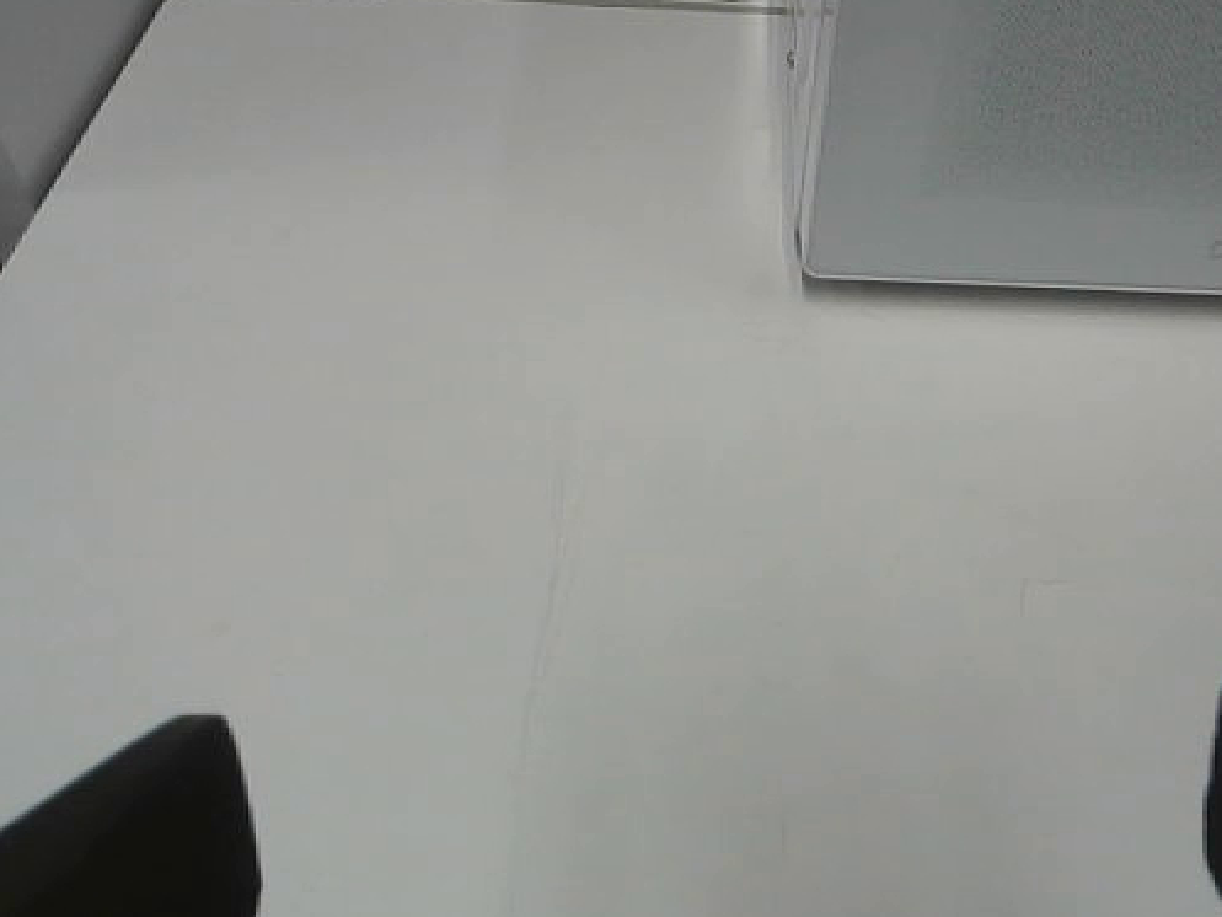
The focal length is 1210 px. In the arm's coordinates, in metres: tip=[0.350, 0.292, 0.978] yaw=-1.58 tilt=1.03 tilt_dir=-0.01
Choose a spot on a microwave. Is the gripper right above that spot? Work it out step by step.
Microwave: at (1161, 121)
Going straight down, the gripper lands: below the picture
Gap right in the picture: about 0.173 m
Gap up in the picture: about 0.358 m
Picture right, in the arm's axes = (cos(yaw), sin(yaw)) = (cos(-1.58), sin(-1.58)) = (-0.009, -1.000)
Picture up, in the arm's axes = (-sin(yaw), cos(yaw)) = (1.000, -0.009)
Move = gap right * picture right + gap up * picture up = 0.173 * (-0.009, -1.000) + 0.358 * (1.000, -0.009) = (0.356, -0.176) m
Goal = tip + move = (0.350, 0.292) + (0.356, -0.176) = (0.706, 0.116) m
Length of the move = sqrt(0.356^2 + (-0.176)^2) = 0.397 m
Lined up (within 0.02 m)? 0.397 >= 0.02, so no
